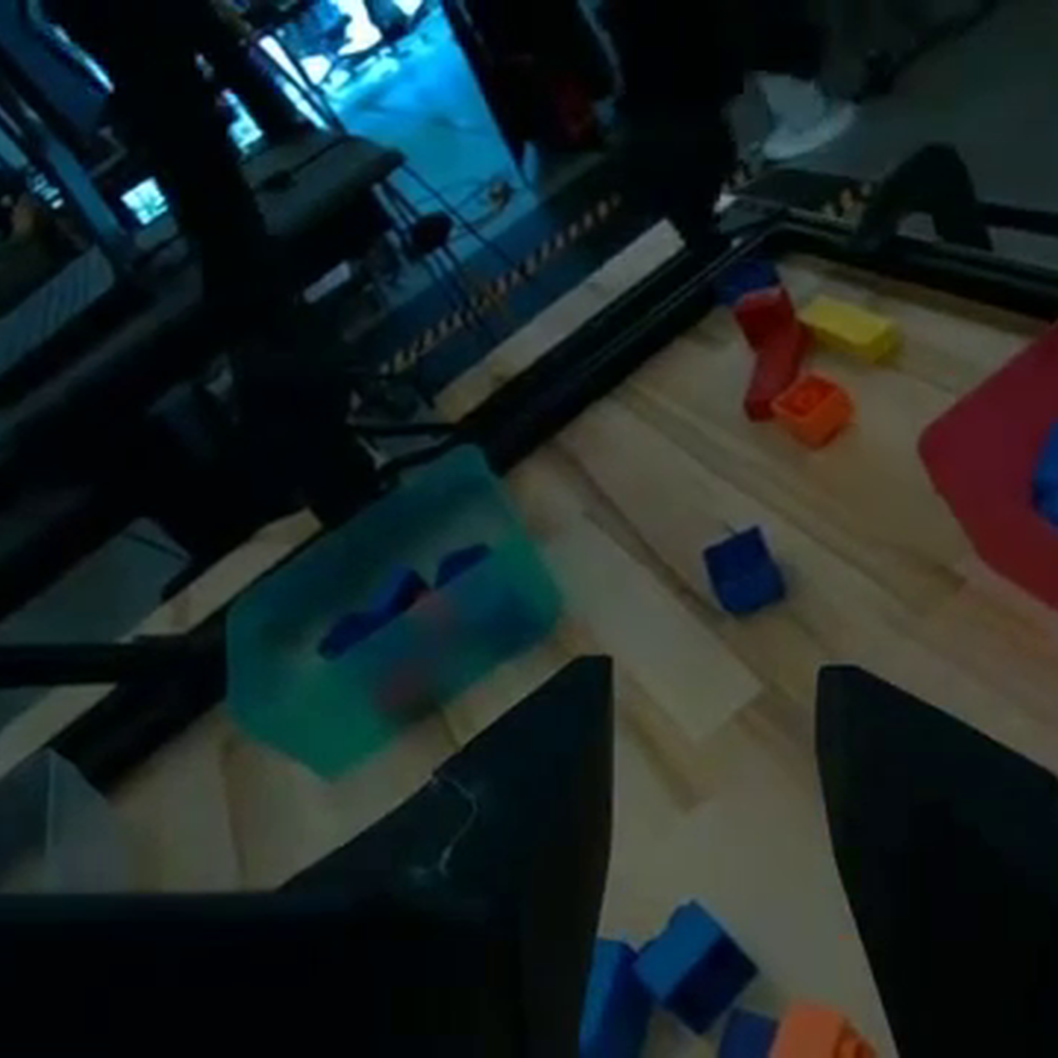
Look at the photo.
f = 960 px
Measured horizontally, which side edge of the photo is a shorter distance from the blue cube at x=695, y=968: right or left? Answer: right
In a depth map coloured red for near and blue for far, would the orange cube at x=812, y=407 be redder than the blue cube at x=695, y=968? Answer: no
